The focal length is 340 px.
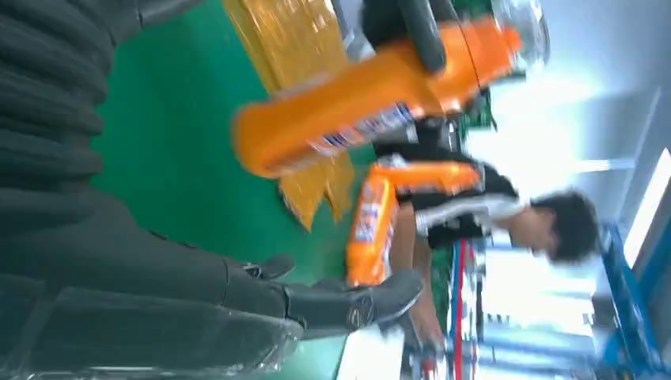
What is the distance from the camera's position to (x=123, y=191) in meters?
0.296

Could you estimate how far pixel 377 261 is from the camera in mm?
760

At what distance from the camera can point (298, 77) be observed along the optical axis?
22.65 inches

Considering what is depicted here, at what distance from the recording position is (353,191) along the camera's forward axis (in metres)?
0.873

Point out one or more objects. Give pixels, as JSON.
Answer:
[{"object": "held bottle", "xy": [372, 111]}]
